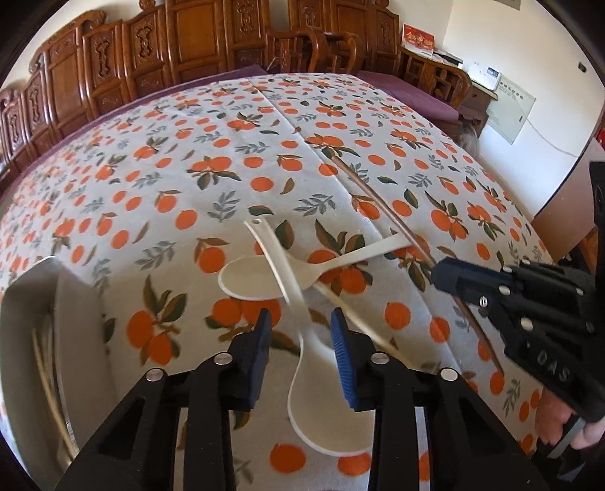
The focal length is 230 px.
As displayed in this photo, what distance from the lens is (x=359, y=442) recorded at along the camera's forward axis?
0.277 feet

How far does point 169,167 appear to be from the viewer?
21.7 cm

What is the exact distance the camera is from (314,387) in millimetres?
114

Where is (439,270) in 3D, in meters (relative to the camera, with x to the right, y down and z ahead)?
(0.084, 0.008, 0.124)

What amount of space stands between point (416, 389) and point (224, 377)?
0.06 meters

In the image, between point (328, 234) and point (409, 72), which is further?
point (409, 72)

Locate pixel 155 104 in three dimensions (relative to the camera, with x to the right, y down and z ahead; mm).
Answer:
(-308, -321, 337)

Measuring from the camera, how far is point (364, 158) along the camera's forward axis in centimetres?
24.5

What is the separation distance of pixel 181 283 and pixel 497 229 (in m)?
0.34

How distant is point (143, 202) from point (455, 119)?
46.96 inches

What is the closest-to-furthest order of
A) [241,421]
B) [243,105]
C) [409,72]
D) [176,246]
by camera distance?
[241,421]
[176,246]
[243,105]
[409,72]

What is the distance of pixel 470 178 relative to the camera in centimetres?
26.1

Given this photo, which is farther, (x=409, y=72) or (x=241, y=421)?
(x=409, y=72)

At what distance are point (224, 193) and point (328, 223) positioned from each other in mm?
97

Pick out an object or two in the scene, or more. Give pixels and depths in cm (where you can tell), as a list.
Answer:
- cream spoon (325,416): 10.1 cm
- pale chopstick (356,321): 14.4 cm
- metal tray (72,321)
- tabletop (227,151): 23.4 cm

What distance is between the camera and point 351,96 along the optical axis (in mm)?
372

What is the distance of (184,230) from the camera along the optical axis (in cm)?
17.3

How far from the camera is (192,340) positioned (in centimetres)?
13.0
